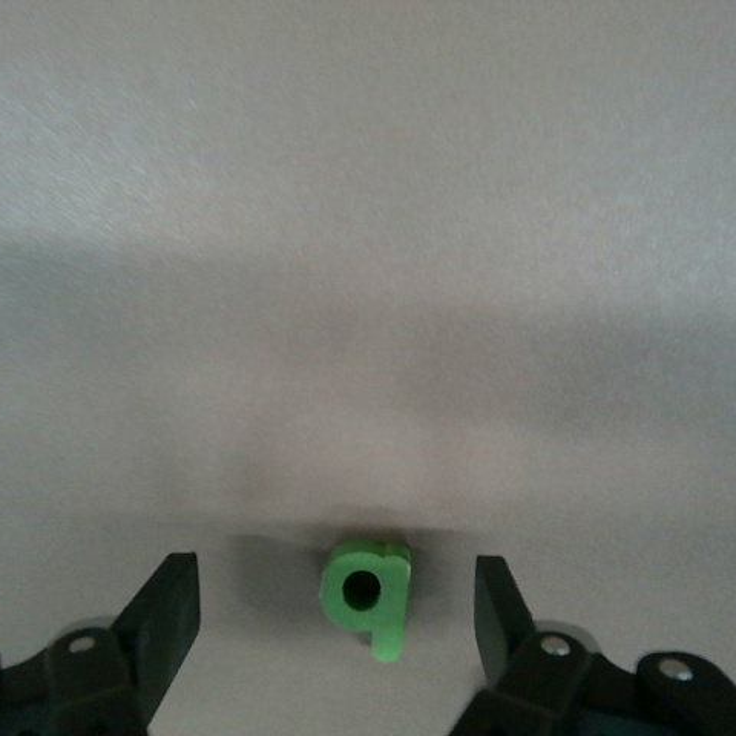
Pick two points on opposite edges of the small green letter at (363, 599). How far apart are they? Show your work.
Actual size ≈ 2.3 cm
Endpoints: (321, 596), (407, 604)
Size in pixels = √((407 − 321)² + (604 − 596)²) = 86 px
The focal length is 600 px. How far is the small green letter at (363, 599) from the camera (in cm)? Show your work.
Depth = focal length × actual size ÷ size in pixels = 600 × 2.3 ÷ 86 = 16.0 cm
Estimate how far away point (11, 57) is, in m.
0.143
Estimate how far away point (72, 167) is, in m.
0.147
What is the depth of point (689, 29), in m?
0.141
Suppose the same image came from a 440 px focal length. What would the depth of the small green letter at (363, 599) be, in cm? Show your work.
Depth = focal length × actual size ÷ size in pixels = 440 × 2.3 ÷ 86 = 11.8 cm
